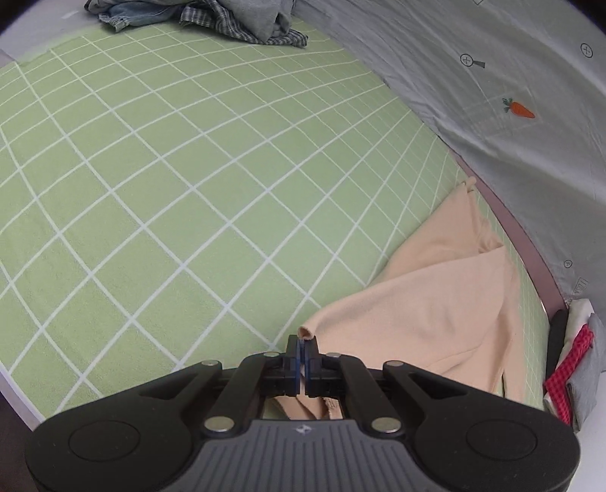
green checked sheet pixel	(151, 189)
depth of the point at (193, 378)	82 millimetres
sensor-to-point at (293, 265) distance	204 millimetres
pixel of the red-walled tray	not visible
